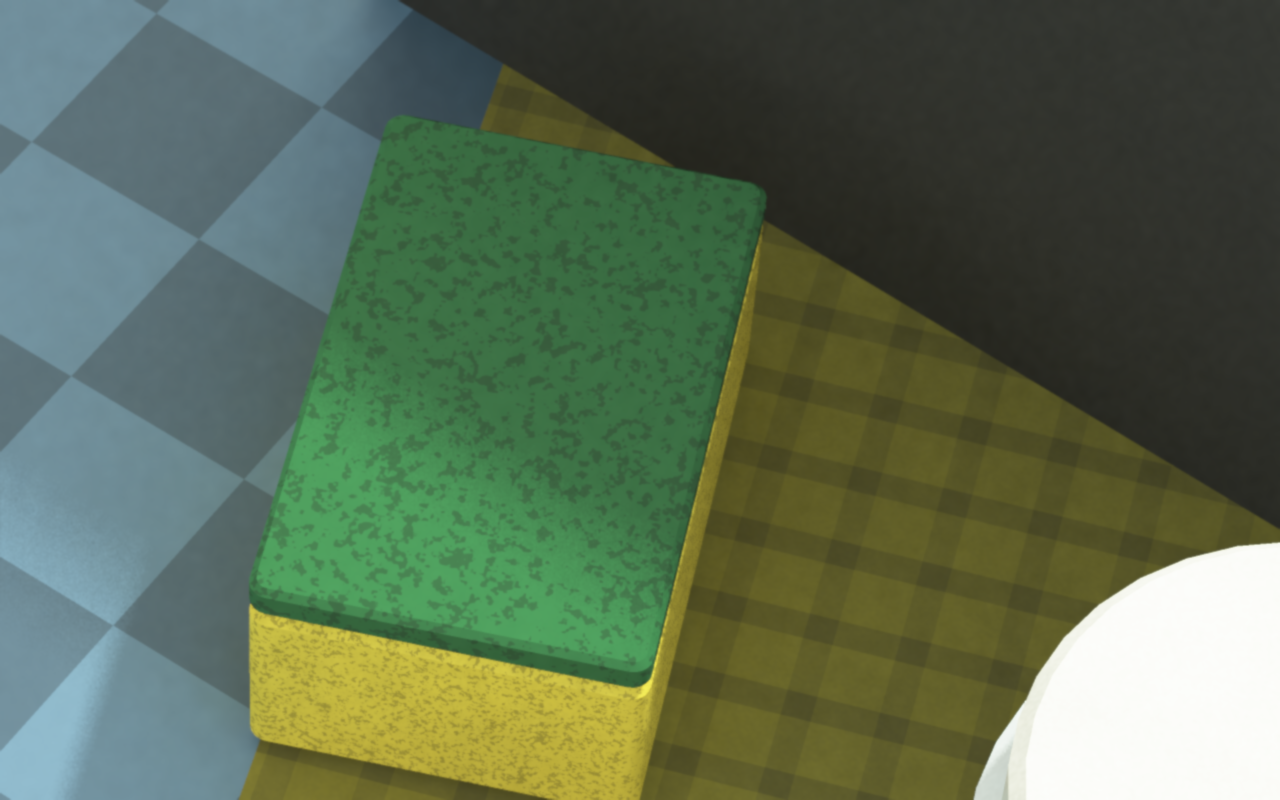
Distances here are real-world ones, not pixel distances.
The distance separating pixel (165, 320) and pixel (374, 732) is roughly 87 millimetres.
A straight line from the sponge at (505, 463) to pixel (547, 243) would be 40 millimetres long.
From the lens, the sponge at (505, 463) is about 780 millimetres away.
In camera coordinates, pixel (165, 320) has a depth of 841 millimetres.
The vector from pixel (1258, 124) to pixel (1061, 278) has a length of 62 millimetres.
